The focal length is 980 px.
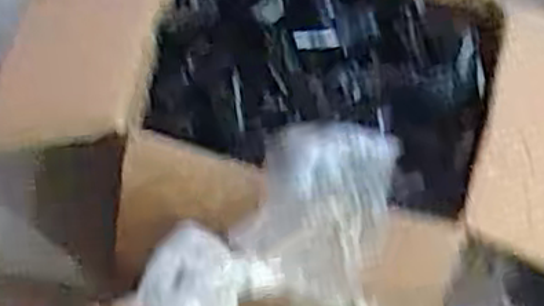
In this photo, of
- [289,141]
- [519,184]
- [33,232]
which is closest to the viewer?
[289,141]

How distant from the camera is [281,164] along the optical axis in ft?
2.308

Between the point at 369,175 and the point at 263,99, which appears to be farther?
the point at 263,99

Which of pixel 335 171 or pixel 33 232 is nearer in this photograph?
pixel 335 171

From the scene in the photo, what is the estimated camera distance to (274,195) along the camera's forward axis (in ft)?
2.334

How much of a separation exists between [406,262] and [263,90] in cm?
19.1

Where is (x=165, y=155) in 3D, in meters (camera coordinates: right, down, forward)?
(-0.083, 0.002, 0.770)

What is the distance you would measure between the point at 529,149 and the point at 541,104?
52 mm

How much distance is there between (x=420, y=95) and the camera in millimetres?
843

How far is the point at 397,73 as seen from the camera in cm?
85.6

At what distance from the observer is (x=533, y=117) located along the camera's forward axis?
0.852 m

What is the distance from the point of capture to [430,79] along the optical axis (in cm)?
85.6

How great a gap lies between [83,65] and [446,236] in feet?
1.461

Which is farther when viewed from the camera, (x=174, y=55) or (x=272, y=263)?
(x=174, y=55)

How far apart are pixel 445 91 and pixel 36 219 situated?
1.264 ft

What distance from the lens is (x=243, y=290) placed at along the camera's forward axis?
71.5 centimetres

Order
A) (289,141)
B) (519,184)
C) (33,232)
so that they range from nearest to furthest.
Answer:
(289,141) → (519,184) → (33,232)

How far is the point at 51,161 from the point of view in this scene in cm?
88.9

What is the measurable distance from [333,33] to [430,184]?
0.172 metres

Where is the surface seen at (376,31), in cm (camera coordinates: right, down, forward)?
(9.5, -11.0, 89.0)

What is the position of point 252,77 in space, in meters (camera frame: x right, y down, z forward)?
(-0.017, -0.064, 0.842)

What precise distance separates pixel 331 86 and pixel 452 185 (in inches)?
5.14

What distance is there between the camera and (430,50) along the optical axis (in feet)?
2.898
